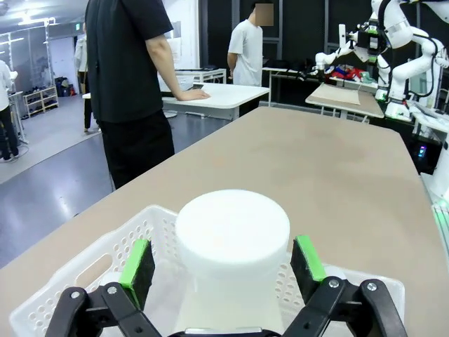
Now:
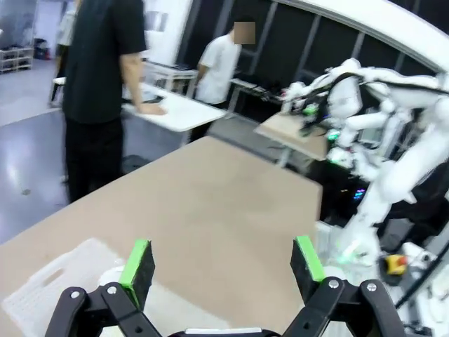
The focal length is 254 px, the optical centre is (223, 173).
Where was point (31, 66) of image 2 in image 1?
[58, 104]
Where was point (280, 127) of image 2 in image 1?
[327, 95]
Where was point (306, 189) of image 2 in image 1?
[385, 135]
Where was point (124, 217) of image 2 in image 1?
[190, 189]
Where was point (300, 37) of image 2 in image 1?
[317, 10]
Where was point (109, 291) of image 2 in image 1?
on the gripper
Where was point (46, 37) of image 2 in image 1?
[66, 74]
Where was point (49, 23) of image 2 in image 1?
[65, 60]
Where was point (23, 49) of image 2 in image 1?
[46, 89]
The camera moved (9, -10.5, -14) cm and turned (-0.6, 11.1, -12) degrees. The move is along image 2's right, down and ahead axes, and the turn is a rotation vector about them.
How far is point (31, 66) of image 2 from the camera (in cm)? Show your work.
Match in image 1: (58, 104)
Lens distortion: too large to triangulate
Depth by eye ~ 517.9 cm
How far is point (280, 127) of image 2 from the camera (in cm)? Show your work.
Match in image 1: (327, 95)
Lens distortion: too large to triangulate
Depth by eye ~ 225.2 cm
